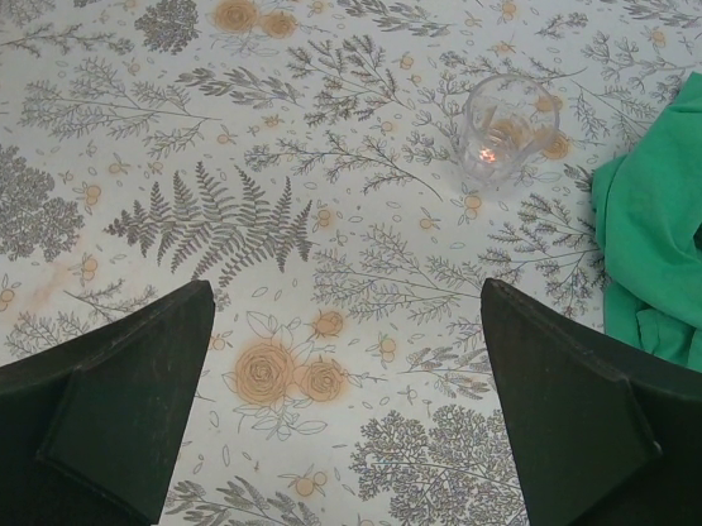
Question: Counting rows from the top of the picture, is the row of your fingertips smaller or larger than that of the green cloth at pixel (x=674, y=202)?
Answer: larger

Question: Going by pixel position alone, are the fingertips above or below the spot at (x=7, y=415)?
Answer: above

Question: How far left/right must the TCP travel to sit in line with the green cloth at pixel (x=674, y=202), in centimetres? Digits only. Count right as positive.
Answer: 21.9

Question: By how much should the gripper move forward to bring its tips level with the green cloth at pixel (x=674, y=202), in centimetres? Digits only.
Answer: 14.6

